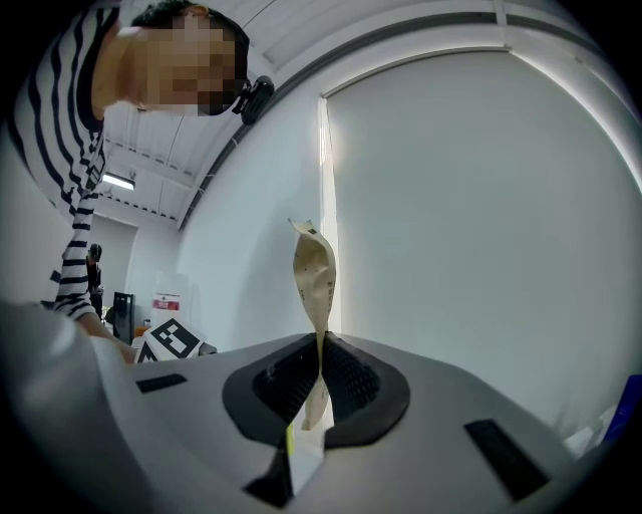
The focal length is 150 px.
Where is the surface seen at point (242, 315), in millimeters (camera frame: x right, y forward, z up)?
(-265, 438, -188)

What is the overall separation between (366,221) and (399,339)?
327mm

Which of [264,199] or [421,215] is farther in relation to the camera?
[264,199]

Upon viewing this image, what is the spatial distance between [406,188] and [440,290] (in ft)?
0.96

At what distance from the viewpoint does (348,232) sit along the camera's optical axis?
454 millimetres

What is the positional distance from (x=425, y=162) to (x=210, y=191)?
73.22 inches

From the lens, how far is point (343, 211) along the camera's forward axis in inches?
19.02

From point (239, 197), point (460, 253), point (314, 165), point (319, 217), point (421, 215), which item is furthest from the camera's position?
point (239, 197)

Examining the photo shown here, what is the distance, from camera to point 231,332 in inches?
17.97

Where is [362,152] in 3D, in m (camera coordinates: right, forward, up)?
(0.149, 0.502, 0.407)

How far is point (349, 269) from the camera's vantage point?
42.3 cm

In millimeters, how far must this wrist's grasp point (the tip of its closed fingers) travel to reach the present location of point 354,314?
305

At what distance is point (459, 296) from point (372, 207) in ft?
1.07

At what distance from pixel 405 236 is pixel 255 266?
446mm

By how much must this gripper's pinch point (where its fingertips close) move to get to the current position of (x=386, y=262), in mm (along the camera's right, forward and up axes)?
(168, 263, 41)

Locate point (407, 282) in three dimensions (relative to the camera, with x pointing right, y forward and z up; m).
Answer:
(0.199, 0.330, -0.059)

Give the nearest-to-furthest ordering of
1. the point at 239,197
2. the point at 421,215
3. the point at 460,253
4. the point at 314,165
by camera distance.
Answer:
the point at 460,253
the point at 421,215
the point at 314,165
the point at 239,197

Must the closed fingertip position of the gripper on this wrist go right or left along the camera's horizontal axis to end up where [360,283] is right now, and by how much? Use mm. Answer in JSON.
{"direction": "right", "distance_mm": 105}

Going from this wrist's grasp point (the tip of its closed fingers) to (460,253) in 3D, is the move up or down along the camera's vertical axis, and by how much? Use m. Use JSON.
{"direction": "up", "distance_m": 0.063}

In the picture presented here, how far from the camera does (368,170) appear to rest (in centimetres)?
46.8

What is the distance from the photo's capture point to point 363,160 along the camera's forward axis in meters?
0.49

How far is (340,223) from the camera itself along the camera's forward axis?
0.48 metres

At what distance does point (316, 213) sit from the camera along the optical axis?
425 mm

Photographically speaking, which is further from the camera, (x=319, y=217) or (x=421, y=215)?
(x=319, y=217)

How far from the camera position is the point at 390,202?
1.311ft

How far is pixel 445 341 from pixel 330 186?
583 mm

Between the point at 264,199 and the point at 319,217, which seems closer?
the point at 319,217
